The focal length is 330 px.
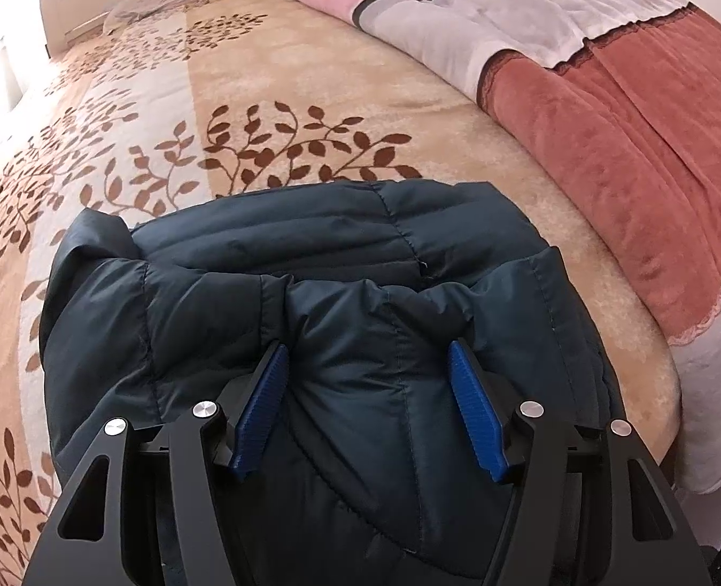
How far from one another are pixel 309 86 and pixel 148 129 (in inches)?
8.91

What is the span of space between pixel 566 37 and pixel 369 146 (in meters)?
0.39

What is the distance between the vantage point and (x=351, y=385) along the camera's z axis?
0.13 meters

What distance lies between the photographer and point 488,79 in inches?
12.25

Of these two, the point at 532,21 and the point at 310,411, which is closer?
the point at 310,411

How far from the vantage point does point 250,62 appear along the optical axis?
1.346 feet

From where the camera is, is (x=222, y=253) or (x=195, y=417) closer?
(x=195, y=417)

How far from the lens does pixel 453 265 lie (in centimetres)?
17.2

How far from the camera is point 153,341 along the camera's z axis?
117 millimetres

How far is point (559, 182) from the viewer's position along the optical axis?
290 millimetres

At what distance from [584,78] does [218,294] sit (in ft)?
1.68

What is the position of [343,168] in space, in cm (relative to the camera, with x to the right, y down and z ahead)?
(-1.7, -12.0, 30.0)

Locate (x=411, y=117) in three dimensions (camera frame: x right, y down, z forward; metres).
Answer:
(0.060, -0.208, 0.346)

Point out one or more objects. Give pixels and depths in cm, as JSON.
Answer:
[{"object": "beige bedspread", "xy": [277, 85], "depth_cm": 37.0}, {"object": "dark navy quilted jacket", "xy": [350, 268], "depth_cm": 16.8}]

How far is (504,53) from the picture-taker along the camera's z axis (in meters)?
0.29

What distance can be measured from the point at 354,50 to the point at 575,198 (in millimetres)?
428

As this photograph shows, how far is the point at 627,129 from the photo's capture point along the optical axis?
267 mm

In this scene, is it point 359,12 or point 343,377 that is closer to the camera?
point 343,377
